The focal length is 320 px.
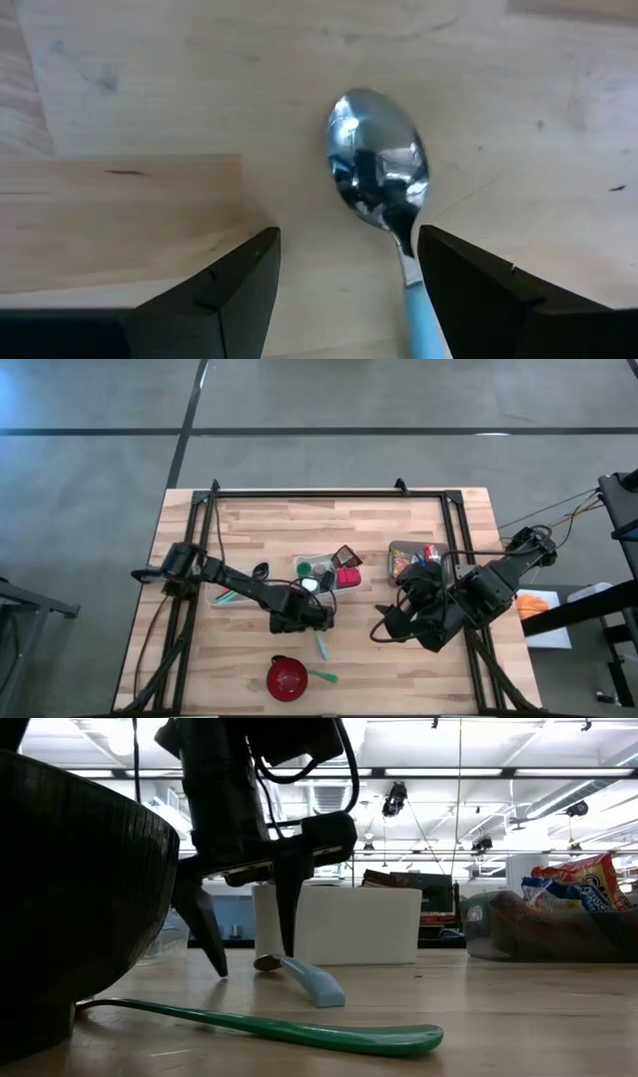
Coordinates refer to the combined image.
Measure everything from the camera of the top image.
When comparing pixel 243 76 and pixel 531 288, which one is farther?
pixel 243 76

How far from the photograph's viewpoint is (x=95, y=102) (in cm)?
8.4

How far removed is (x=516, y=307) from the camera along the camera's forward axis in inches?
2.42

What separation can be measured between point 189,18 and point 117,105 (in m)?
0.030

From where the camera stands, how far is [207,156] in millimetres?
96

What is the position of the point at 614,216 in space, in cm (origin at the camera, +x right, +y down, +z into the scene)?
(13.7, 1.6, 15.0)

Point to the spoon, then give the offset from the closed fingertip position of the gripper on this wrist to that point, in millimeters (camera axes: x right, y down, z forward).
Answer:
(379, 163), offset (7, -24, -16)

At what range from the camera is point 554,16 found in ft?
0.339

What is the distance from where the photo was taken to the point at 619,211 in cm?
14.9

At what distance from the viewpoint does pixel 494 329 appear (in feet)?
0.224

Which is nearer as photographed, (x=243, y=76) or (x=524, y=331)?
(x=524, y=331)

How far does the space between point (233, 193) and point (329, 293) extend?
57 millimetres

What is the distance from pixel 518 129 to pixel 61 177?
0.149 metres

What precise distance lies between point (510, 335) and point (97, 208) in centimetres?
11.1

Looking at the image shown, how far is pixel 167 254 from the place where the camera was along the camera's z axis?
0.346 ft

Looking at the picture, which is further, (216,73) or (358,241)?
(358,241)

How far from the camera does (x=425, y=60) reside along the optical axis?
10.0 centimetres

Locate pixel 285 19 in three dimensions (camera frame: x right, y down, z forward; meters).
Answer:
(-0.010, -0.044, 0.086)
